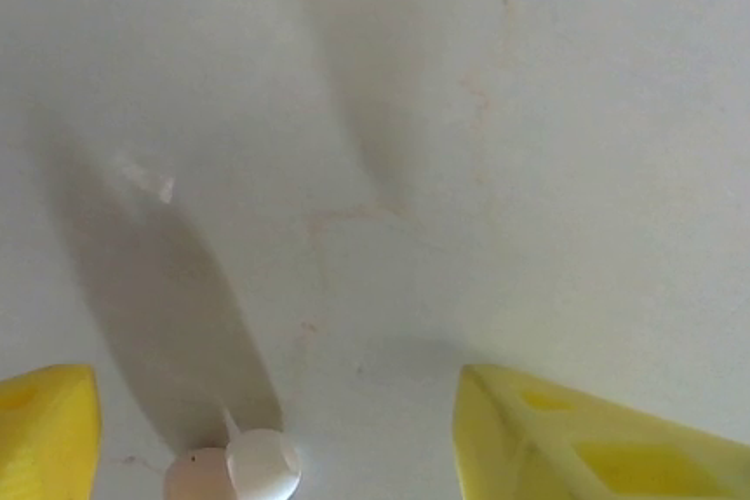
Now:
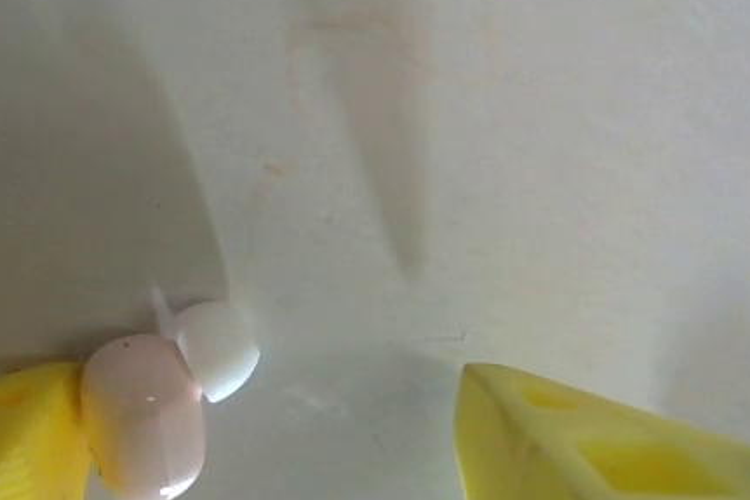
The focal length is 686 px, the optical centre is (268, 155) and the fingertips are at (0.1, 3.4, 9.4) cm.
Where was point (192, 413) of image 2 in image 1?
out of view
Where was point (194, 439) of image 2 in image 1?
out of view
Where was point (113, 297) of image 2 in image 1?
[194, 413]
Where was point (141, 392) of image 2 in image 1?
[204, 499]
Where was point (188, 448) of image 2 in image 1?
out of view
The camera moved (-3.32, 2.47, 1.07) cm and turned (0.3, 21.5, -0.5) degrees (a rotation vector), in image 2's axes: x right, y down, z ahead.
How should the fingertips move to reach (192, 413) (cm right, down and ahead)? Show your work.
In image 1: out of view, so can't triangulate
Depth ≈ 8.9 cm
Right of the camera = (x − centre x) × depth ÷ focal length = (192 − 268) × 8.9 ÷ 686 = -1.0 cm
Down from the camera = (y − centre y) × depth ÷ focal length = (413 − 155) × 8.9 ÷ 686 = 3.3 cm
From the fingertips = (right, down, depth) − fingertips = (-1.0, 3.3, 8.9) − (0.1, 3.4, 9.4) = (-1.1, -0.1, -0.5) cm
Would closing now pinch that exact spot? yes
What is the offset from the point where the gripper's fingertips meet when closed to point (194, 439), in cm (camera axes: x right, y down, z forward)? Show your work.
In image 1: out of view, so can't triangulate
Depth ≈ 8.8 cm
Right of the camera = (x − centre x) × depth ÷ focal length = (194 − 268) × 8.8 ÷ 686 = -0.9 cm
Down from the camera = (y − centre y) × depth ÷ focal length = (439 − 155) × 8.8 ÷ 686 = 3.6 cm
From the fingertips = (right, down, depth) − fingertips = (-0.9, 3.6, 8.8) − (0.1, 3.4, 9.4) = (-1.0, 0.2, -0.6) cm
Would closing now pinch that exact spot? yes
